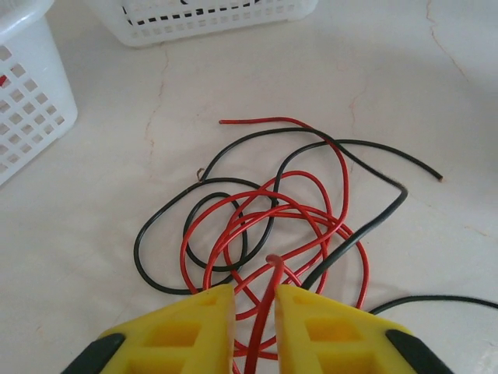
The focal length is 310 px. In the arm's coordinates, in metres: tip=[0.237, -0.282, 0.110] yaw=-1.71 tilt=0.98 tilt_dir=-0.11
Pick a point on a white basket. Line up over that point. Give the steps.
White basket: pixel (141, 22)
Where the gripper would land: (261, 329)
Offset right in the picture ≈ -0.102 m
Offset up in the picture ≈ 0.247 m
Picture right, in the arm's axes = (cos(yaw), sin(yaw)) = (cos(-1.71), sin(-1.71)) = (-0.139, -0.990)
Picture up, in the arm's axes = (-sin(yaw), cos(yaw)) = (0.990, -0.139)
Move = offset right × picture right + offset up × picture up = -0.102 × (-0.139, -0.990) + 0.247 × (0.990, -0.139) = (0.259, 0.067) m
New position = tip + move = (0.237, -0.282) + (0.259, 0.067) = (0.496, -0.215) m
Length of the move = √(0.259² + 0.067²) = 0.268 m
Lined up already (within 0.02 m)? 0.268 ≥ 0.02, so no
